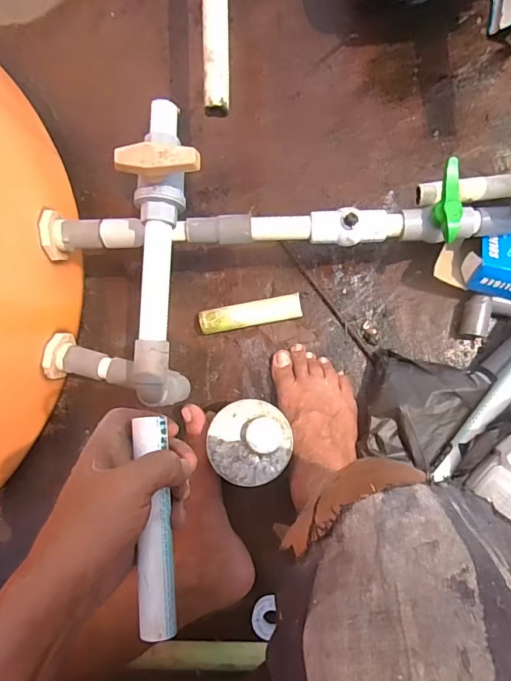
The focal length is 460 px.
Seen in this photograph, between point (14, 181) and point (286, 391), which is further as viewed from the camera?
point (286, 391)

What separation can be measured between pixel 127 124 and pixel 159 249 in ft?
1.068

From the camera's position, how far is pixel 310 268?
0.636 m

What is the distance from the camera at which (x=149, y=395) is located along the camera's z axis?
455mm

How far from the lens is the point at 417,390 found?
0.548m

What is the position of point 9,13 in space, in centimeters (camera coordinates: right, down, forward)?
(-35.7, -47.5, 71.5)

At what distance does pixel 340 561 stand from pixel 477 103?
67.9 centimetres

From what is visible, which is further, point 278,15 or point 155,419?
point 278,15

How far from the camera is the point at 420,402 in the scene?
0.544m

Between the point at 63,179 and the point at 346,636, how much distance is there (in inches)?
25.46

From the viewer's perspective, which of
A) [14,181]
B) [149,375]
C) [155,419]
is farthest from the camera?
[14,181]

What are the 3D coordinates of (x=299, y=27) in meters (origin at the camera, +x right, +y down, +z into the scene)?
(0.063, -0.438, 0.672)

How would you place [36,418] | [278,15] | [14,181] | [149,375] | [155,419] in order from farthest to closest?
[278,15]
[36,418]
[14,181]
[149,375]
[155,419]

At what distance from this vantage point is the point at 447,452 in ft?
1.798

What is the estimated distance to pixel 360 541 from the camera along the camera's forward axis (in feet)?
0.499

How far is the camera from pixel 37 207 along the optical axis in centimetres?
53.1

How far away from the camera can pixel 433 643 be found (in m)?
0.121

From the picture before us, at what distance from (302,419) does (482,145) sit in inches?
17.35

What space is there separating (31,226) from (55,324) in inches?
4.58

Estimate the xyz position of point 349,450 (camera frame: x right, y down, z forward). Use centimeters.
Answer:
(11.9, 13.9, 56.9)

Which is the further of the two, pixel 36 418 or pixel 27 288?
pixel 36 418

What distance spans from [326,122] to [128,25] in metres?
0.327

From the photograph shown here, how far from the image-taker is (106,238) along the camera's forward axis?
1.773ft
